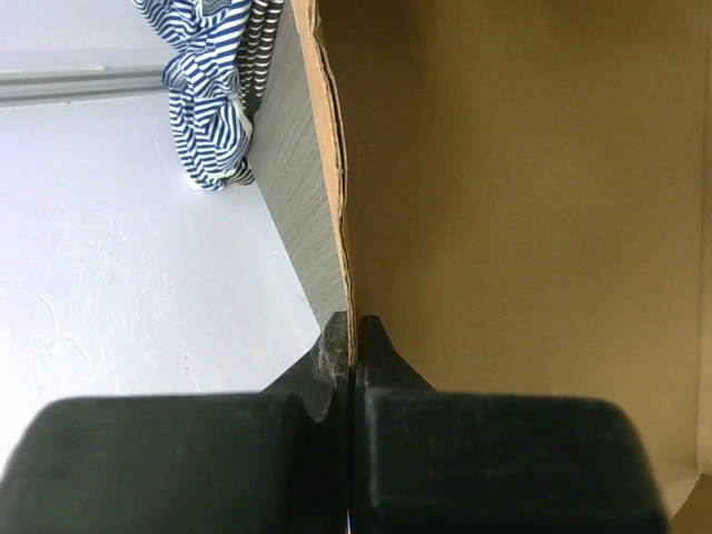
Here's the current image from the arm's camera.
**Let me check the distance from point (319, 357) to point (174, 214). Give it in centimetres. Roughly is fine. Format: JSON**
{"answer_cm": 60}

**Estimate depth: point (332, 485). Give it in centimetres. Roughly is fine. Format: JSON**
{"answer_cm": 6}

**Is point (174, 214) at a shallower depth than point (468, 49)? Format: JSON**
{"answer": false}

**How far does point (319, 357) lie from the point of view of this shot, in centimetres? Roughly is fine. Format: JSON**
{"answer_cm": 10}

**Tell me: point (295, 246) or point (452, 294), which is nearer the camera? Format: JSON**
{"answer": "point (452, 294)"}

